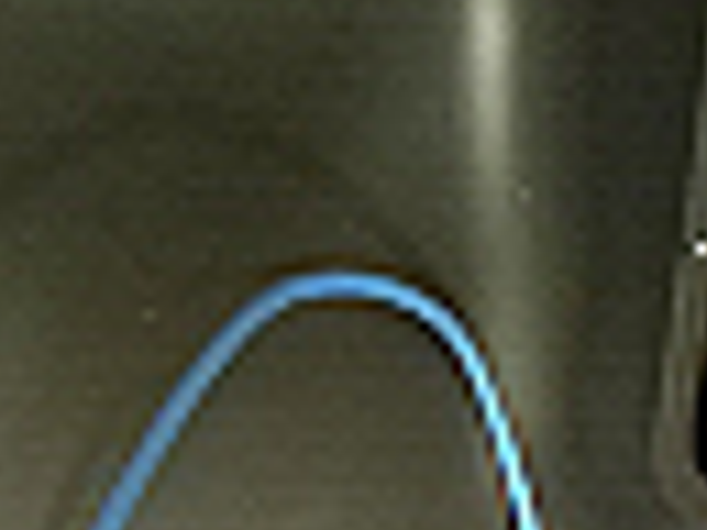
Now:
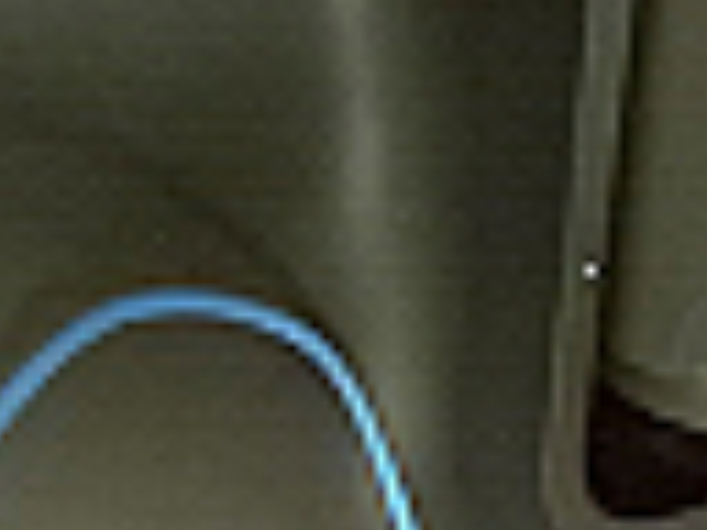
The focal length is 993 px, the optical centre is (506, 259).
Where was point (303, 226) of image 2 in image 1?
[434, 209]
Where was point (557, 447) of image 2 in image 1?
[670, 418]
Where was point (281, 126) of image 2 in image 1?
[416, 114]
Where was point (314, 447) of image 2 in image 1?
[440, 421]
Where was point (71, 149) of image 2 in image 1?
[231, 138]
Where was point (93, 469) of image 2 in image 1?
[246, 439]
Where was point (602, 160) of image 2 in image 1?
out of view
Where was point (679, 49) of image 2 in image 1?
out of view
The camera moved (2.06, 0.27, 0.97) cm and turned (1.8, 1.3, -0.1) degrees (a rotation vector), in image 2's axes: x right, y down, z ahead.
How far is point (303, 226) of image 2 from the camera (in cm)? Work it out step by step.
Same point in image 1: (434, 209)
Lens distortion: small
With the camera's turn undone = (434, 209) rotated by (-1.8, -1.3, 0.1) degrees = (411, 240)
Shift in x = 411 − 303 = 108 px
Pixels from centre = 411 − 506 = -95 px
Depth = (focal length × move right − pixels from centre × move ahead) ÷ shift = (993 × 2.06 − (-95) × 0.97) ÷ 108 = (2045.58 − (-92.15)) ÷ 108 = 2137.73 ÷ 108 = 19.8 cm
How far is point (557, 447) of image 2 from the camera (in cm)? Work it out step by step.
Same point in image 1: (670, 418)
Lens distortion: small
With the camera's turn undone = (670, 418) rotated by (-1.8, -1.3, 0.1) degrees = (647, 450)
Shift in x = 647 − 557 = 90 px
Pixels from centre = 647 − 506 = 141 px
Depth = (focal length × move right − pixels from centre × move ahead) ÷ shift = (993 × 2.06 − 141 × 0.97) ÷ 90 = (2045.58 − 136.77) ÷ 90 = 1908.81 ÷ 90 = 21.2 cm
